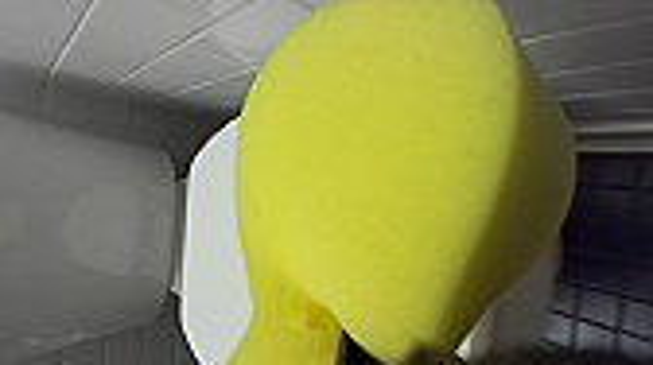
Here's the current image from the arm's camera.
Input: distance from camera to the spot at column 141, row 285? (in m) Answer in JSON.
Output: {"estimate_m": 0.528}
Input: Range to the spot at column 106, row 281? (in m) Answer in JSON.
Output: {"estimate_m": 0.503}
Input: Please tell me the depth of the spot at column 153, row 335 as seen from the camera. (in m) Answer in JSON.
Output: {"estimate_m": 0.766}
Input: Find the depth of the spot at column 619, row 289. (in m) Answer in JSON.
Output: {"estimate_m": 0.492}
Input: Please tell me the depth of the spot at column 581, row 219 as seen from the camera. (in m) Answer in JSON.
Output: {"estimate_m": 0.539}
